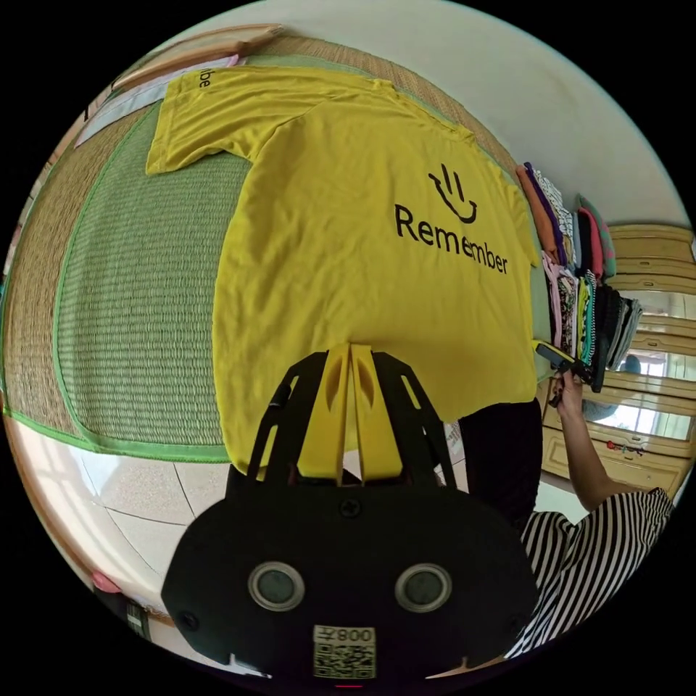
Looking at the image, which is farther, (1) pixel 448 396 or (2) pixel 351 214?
(1) pixel 448 396

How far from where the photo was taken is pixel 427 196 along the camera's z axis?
1.148 feet

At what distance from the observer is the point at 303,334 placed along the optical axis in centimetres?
25.2

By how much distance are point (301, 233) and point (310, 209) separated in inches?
1.82

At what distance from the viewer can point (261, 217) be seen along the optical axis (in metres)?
0.211

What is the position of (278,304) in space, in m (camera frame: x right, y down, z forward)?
(-0.088, -0.061, 0.236)

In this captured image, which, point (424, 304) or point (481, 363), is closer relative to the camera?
point (424, 304)

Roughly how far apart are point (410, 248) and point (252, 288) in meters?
0.276

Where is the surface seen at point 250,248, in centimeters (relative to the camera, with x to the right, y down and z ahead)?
(-12.1, -12.7, 20.9)

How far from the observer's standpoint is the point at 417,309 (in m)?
0.340

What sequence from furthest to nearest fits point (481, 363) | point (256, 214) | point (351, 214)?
point (481, 363) → point (351, 214) → point (256, 214)

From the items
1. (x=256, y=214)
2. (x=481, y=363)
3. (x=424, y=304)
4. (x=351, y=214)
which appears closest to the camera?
(x=256, y=214)

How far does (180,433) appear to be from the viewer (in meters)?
0.192

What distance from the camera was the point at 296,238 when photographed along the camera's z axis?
24.1 cm

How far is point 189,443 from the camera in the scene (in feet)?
0.647

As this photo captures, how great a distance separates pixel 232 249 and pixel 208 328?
99mm

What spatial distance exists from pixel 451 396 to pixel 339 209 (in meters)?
0.405

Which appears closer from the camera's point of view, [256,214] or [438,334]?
[256,214]

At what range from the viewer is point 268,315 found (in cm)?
23.0

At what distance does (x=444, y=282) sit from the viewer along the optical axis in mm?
370

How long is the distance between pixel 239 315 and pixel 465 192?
64.7cm

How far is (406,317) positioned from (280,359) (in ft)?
0.691

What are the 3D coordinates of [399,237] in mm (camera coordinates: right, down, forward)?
(84, -205, 319)
